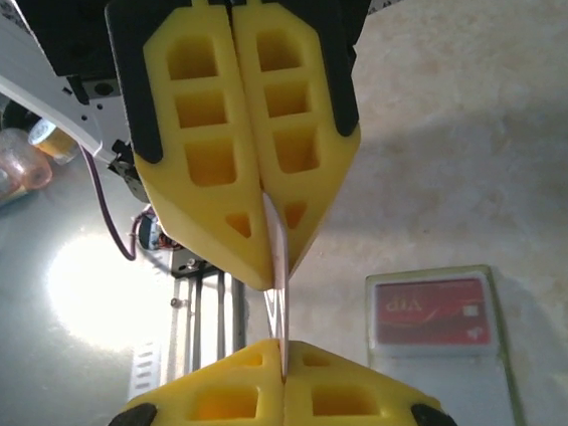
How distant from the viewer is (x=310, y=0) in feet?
0.311

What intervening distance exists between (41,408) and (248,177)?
52.2 cm

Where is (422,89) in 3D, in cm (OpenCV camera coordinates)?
(16.5, -14.7, 47.0)

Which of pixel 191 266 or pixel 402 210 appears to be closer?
pixel 402 210

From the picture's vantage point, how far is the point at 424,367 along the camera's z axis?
0.310 meters

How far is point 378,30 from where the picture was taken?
563 millimetres

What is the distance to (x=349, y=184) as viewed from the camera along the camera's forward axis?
1.455ft

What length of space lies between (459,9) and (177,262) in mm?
488

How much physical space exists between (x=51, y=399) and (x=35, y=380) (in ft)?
0.153

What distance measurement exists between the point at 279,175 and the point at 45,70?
13.79 inches

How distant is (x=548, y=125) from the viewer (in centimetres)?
38.1

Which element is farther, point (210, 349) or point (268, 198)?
point (210, 349)

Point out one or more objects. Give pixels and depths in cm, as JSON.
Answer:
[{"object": "card holder", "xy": [440, 390], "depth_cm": 29.7}]

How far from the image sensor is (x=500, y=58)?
44.7 cm

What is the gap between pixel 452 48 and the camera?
1.592 feet

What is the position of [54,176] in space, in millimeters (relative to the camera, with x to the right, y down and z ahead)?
(-435, -70, 741)

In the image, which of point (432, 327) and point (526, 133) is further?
point (526, 133)

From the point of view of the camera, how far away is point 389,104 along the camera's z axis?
18.89 inches
